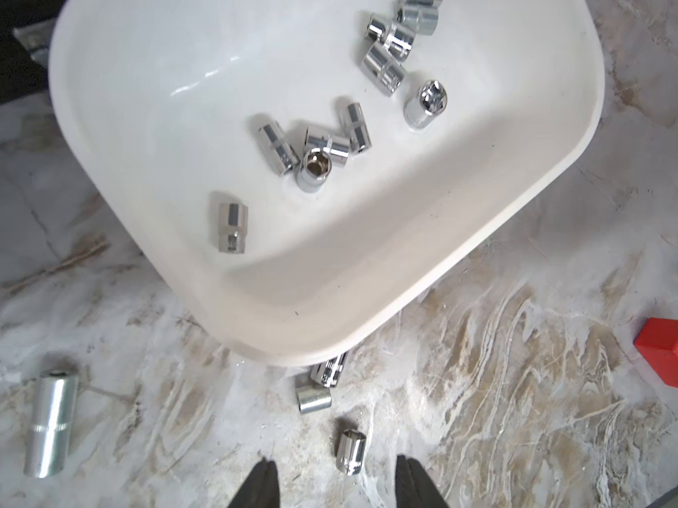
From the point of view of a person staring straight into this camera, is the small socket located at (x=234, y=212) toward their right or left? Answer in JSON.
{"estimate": "right"}

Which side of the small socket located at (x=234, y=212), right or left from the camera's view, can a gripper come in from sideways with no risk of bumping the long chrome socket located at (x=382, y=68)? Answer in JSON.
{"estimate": "left"}

